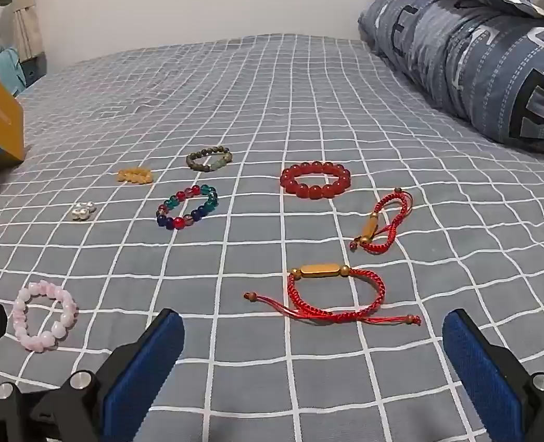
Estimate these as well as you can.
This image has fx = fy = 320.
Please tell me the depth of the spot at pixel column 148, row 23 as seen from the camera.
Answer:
1040 mm
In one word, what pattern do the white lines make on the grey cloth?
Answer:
Grid
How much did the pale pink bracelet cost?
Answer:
The photo doesn't show what the pale pink bracelet cost, so I can't tell.
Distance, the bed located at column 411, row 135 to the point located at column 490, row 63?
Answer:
194 mm
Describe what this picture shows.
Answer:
Several bracelets, some beaded and some made of red cord, are spread out on a grey cloth with white lines, with a gripper's blue-padded jaws in the foreground and a rolled-up dark patterned fabric at the back right.
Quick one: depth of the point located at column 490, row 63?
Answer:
384 mm
